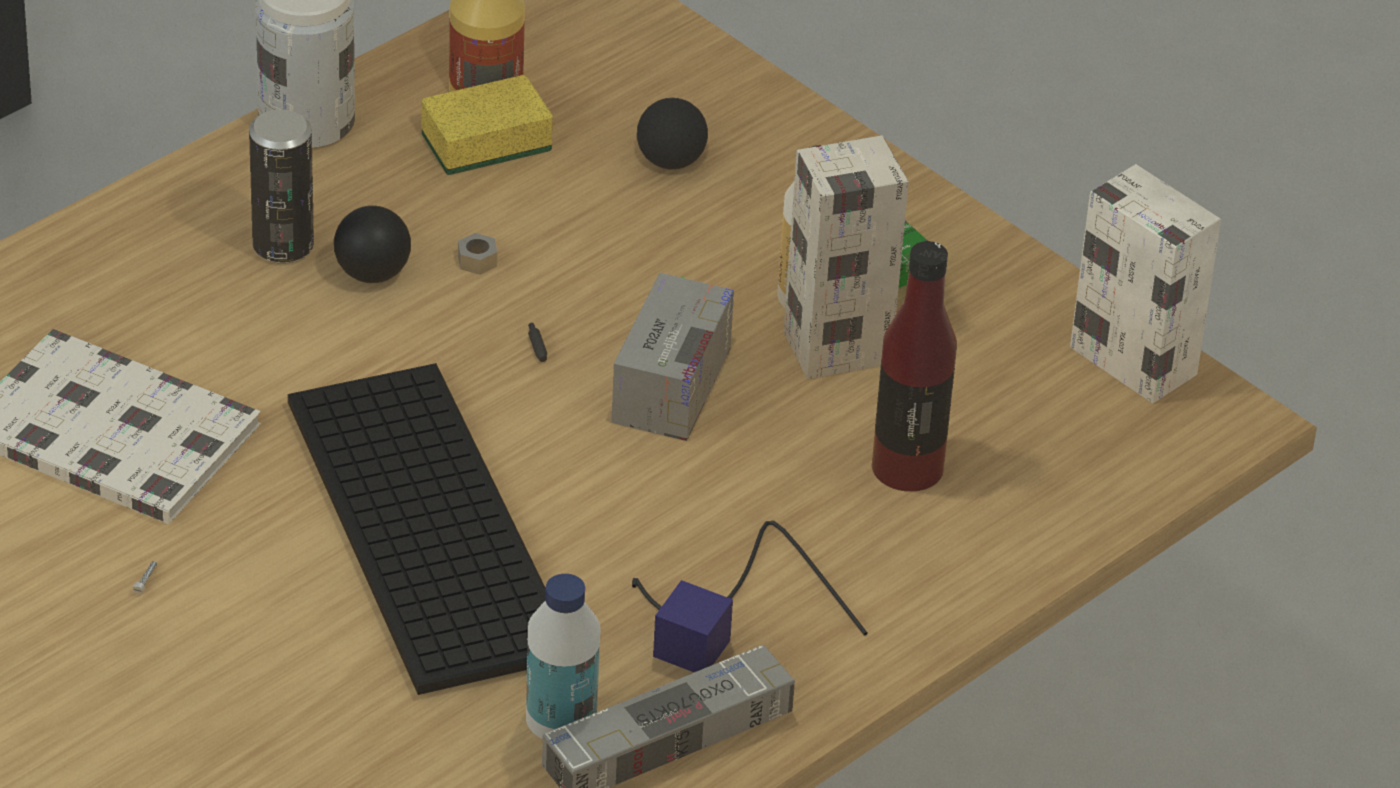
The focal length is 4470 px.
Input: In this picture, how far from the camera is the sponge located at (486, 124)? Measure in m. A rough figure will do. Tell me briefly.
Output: 4.0 m or so.
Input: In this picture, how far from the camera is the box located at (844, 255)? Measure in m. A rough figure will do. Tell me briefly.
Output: 3.7 m or so.
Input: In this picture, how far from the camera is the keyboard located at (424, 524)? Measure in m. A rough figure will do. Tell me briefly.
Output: 3.6 m or so.
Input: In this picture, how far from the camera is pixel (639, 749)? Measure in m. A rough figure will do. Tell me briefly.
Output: 3.4 m or so.
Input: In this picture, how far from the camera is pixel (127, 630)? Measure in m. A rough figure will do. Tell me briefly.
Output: 3.5 m or so.
